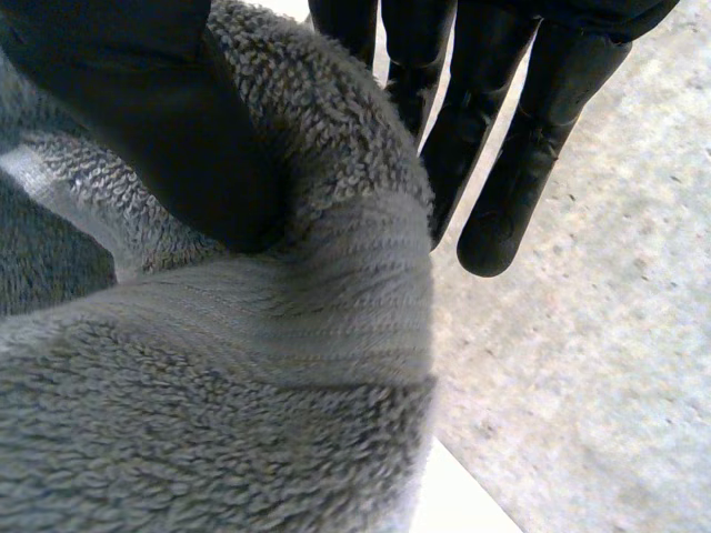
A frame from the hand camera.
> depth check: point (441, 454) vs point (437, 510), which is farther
point (441, 454)
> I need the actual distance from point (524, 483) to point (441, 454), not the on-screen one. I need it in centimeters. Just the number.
12.6
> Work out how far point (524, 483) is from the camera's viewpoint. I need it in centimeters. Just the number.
64.8
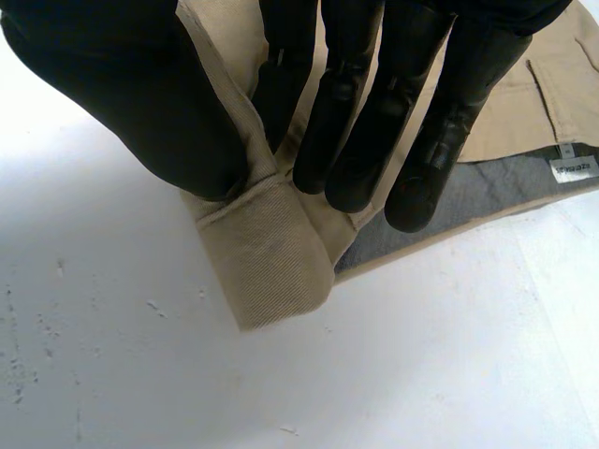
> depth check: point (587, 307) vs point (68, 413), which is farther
point (587, 307)
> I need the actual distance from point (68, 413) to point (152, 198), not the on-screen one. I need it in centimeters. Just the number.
7.0
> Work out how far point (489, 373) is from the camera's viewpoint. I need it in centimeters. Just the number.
17.8
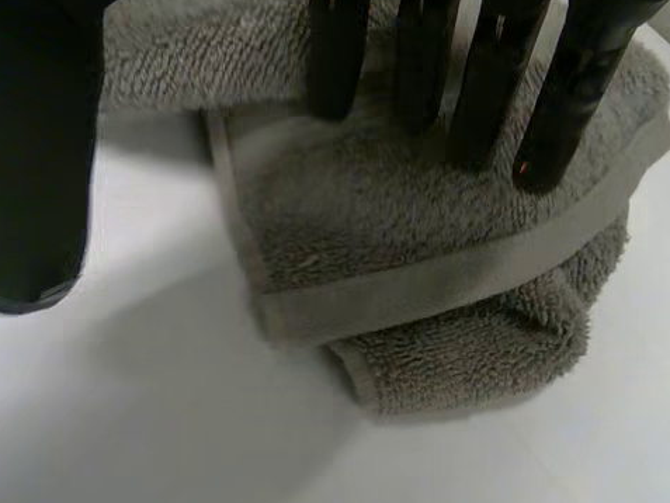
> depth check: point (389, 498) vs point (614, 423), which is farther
point (614, 423)
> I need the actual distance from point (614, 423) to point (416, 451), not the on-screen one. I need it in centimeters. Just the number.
10.0
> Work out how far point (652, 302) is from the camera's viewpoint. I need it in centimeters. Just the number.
28.8
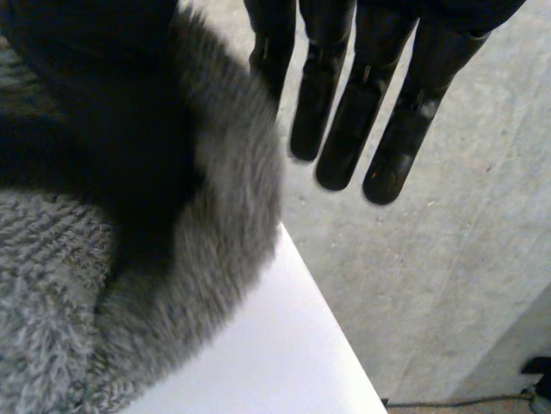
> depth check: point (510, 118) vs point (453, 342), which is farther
point (453, 342)
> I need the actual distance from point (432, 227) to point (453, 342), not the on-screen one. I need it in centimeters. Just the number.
38.9
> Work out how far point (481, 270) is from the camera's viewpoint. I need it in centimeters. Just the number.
77.9
